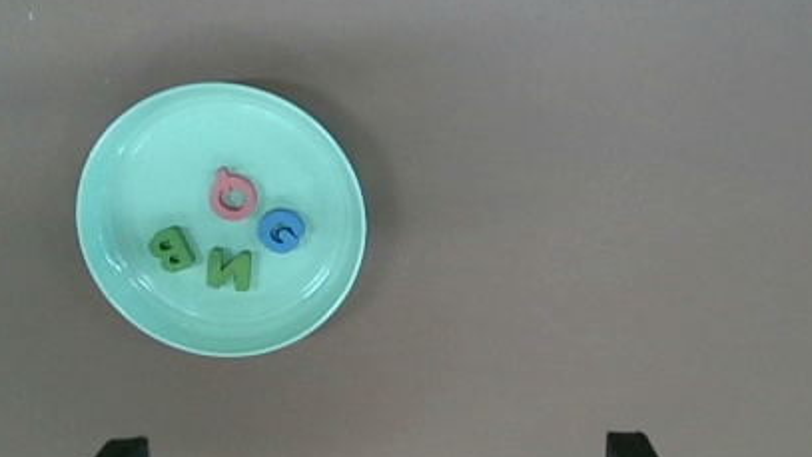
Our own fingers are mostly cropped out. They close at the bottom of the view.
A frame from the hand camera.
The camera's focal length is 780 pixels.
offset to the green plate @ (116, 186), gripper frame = left by 0.203 metres, up by 0.003 metres, forward by 0.377 metres
